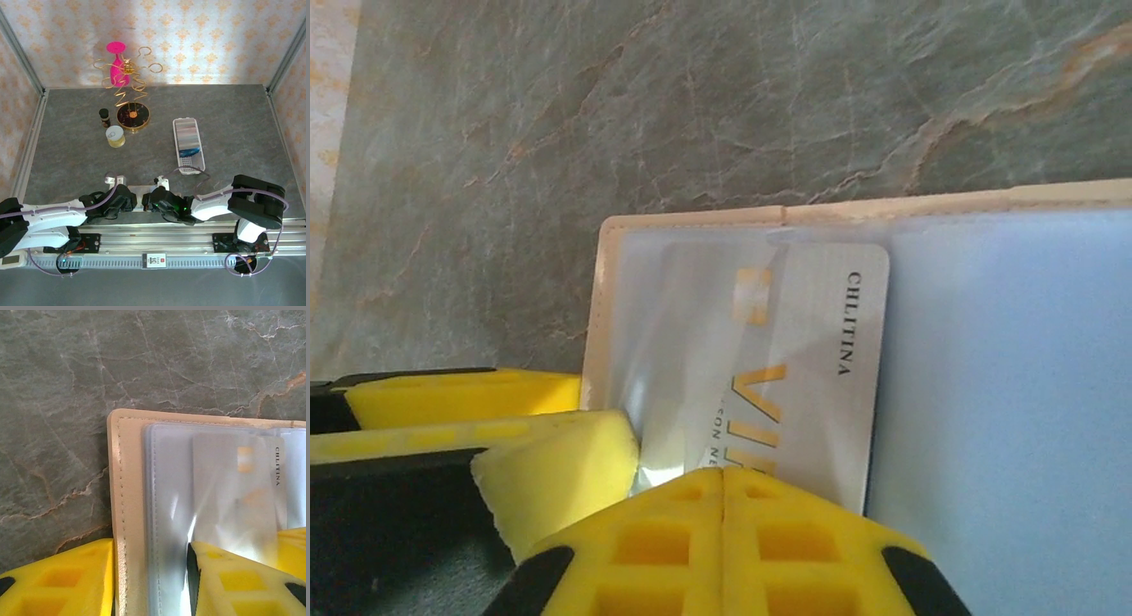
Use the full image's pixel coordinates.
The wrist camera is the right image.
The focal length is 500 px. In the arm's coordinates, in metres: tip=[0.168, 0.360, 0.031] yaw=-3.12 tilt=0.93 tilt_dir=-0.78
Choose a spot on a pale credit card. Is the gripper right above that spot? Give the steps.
Pale credit card: pixel (823, 371)
Spot straight below the gripper: (780, 480)
Gap right in the picture ≈ 0.017 m
Gap up in the picture ≈ 0.023 m
Picture right, in the arm's axes = (cos(yaw), sin(yaw)) = (cos(-3.12), sin(-3.12)) = (-1.000, -0.022)
Picture up, in the arm's axes = (-sin(yaw), cos(yaw)) = (0.022, -1.000)
Move = gap right * picture right + gap up * picture up = 0.017 * (-1.000, -0.022) + 0.023 * (0.022, -1.000) = (-0.016, -0.023) m
Goal = tip + move = (0.168, 0.360) + (-0.016, -0.023) = (0.152, 0.337) m
Length of the move = sqrt((-0.016)^2 + (-0.023)^2) = 0.028 m
Lined up (within 0.02 m)? 0.028 >= 0.02, so no
